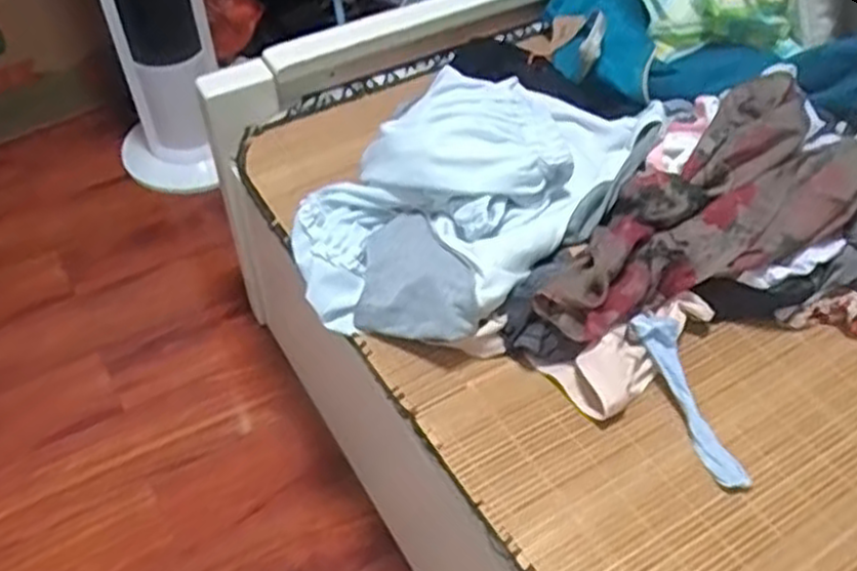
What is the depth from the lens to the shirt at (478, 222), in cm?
90.2
